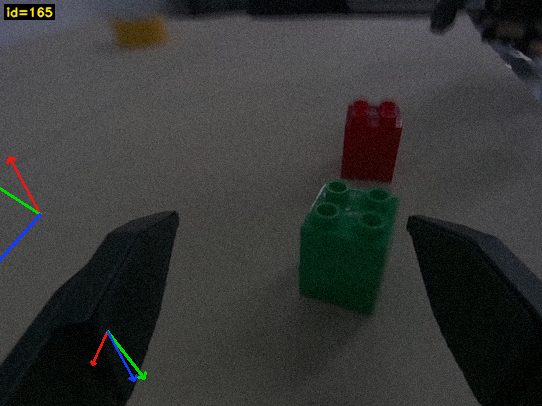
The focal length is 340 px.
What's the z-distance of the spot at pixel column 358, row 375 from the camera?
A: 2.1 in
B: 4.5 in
B: 4.5 in

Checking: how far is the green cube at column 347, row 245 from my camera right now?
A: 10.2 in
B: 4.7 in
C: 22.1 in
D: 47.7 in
B: 4.7 in

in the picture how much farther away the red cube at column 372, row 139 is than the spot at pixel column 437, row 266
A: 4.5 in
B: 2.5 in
A: 4.5 in

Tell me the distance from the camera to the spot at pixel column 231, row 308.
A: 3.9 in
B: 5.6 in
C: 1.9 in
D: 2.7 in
B: 5.6 in

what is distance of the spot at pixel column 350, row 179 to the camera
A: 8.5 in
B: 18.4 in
A: 8.5 in

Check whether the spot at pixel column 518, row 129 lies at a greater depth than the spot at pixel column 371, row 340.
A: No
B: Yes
B: Yes

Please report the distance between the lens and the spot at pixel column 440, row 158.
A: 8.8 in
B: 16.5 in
A: 8.8 in

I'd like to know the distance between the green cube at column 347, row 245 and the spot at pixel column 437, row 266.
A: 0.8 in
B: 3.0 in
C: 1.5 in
C: 1.5 in

